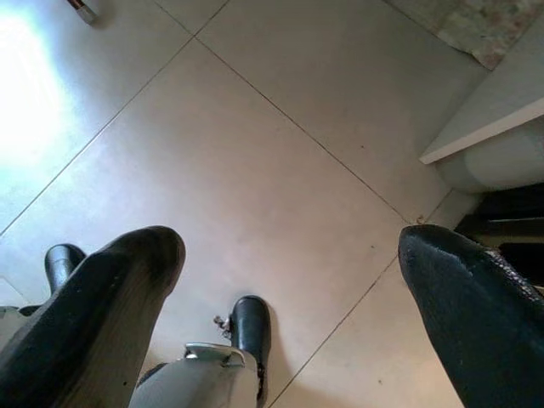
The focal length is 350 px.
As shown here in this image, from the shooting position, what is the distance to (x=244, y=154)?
0.666 meters

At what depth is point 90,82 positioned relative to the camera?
678mm

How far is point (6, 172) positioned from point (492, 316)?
2.703 ft

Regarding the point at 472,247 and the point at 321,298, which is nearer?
the point at 472,247

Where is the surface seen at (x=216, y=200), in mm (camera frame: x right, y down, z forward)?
(-106, -4, 658)

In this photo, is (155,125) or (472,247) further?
(155,125)

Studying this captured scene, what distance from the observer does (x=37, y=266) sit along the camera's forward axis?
64.8 cm

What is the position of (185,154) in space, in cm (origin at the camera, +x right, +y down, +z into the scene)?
(-16.6, -9.3, 66.5)

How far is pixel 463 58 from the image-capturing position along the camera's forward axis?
68.7 centimetres

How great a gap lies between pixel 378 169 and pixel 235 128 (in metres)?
0.289

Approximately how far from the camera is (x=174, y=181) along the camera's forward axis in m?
0.660

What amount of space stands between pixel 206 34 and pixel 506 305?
0.739m

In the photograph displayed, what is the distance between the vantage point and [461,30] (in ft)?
2.260

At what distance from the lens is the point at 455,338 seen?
7.5cm

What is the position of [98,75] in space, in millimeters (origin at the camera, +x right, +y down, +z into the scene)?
(-345, -253, 679)

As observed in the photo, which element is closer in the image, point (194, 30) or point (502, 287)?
point (502, 287)

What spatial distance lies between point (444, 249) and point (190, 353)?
31.0cm

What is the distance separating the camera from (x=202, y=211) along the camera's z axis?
656 mm

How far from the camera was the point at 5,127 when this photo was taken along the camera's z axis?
673mm

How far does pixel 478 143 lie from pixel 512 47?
264mm

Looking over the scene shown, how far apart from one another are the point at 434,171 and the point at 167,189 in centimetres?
52.2
